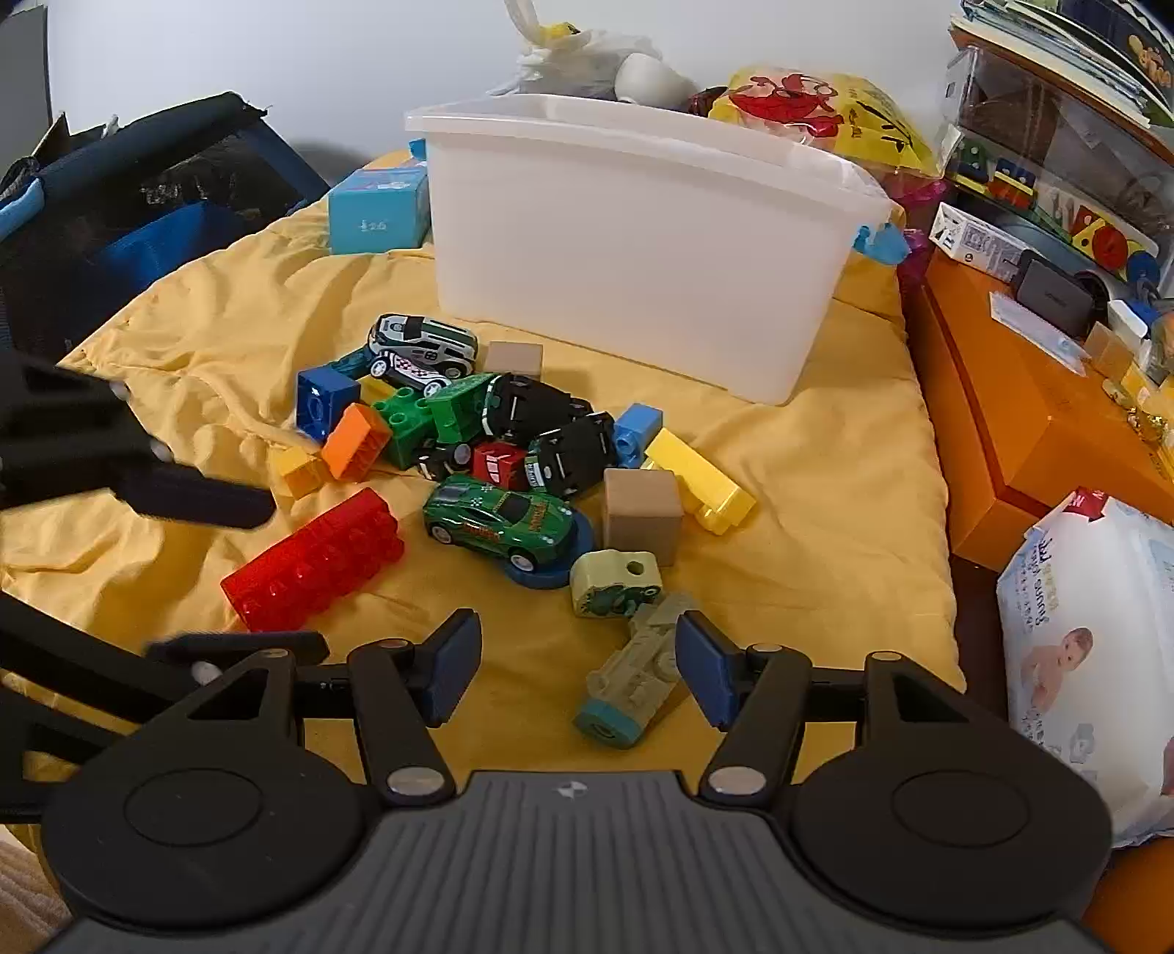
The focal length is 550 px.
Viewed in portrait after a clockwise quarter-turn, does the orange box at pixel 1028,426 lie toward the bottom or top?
Bottom.

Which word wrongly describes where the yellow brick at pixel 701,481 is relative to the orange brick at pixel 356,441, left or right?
Left.

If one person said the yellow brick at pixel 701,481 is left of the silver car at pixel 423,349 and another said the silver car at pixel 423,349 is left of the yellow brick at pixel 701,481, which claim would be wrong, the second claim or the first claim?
The first claim.

